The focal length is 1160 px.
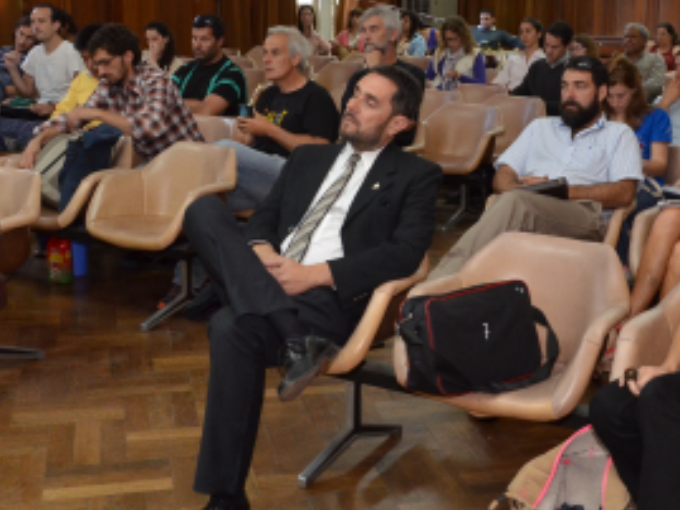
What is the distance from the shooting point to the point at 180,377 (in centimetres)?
430

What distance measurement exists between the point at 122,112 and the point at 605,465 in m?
3.42

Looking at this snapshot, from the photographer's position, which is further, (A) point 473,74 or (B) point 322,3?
(B) point 322,3

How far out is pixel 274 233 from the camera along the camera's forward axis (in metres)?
3.53

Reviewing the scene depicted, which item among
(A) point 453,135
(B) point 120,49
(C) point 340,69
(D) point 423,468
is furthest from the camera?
(C) point 340,69

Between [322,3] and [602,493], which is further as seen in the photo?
[322,3]

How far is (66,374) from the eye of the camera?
4342 millimetres

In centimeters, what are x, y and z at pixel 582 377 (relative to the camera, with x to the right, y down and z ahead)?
(59, 30, 279)

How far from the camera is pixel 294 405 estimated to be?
3.98m

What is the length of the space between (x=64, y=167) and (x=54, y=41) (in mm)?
2139

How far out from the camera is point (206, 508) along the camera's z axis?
3.00 metres

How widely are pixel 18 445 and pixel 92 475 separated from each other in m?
0.36

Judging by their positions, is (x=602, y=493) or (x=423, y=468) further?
(x=423, y=468)

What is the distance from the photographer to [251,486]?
131 inches

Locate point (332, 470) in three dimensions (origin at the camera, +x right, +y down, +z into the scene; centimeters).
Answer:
(-2, 63, 342)

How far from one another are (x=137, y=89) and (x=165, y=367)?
4.97ft

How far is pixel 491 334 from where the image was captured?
2886 mm

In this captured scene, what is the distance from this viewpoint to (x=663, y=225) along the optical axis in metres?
3.61

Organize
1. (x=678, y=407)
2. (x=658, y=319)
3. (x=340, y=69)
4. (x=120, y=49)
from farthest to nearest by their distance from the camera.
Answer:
1. (x=340, y=69)
2. (x=120, y=49)
3. (x=658, y=319)
4. (x=678, y=407)

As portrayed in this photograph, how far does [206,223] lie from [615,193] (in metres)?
1.77

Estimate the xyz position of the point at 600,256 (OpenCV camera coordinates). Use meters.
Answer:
(0.71, 0.00, 3.10)

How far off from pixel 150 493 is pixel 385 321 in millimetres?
798

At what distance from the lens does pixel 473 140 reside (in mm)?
6651
